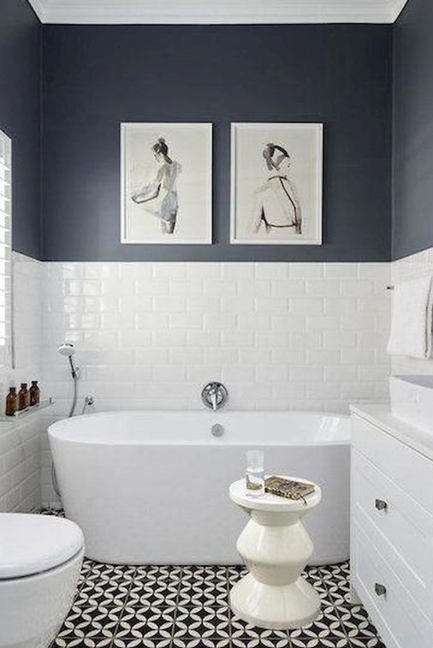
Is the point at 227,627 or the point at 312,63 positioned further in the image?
the point at 312,63

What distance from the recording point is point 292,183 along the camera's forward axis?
3.60 metres

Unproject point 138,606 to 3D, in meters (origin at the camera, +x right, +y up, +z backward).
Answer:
(-0.35, -1.28, -2.43)

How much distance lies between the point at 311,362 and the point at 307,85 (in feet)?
6.10

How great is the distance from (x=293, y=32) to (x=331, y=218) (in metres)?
1.26

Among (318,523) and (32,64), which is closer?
(318,523)

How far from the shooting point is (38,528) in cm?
186

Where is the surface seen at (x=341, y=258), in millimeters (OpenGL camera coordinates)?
(847, 445, -3640)

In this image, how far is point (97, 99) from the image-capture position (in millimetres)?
3638

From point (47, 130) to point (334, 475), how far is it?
9.34 ft

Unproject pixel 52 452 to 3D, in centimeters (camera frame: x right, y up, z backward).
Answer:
(-88, -69, -288)

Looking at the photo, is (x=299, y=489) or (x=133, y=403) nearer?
(x=299, y=489)

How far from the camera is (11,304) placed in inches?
122

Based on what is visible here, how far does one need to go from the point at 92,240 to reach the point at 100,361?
821mm

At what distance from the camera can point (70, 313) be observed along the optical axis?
143 inches

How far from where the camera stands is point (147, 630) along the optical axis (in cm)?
225

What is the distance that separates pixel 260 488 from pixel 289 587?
1.53 feet

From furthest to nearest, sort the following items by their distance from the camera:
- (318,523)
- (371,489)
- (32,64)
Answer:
(32,64), (318,523), (371,489)

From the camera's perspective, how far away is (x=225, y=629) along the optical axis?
7.37 feet

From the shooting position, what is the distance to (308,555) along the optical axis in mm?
2325

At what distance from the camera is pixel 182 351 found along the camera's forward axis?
363cm

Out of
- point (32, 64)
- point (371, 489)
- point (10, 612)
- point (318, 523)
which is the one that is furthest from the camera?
point (32, 64)

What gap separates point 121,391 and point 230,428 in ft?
2.53
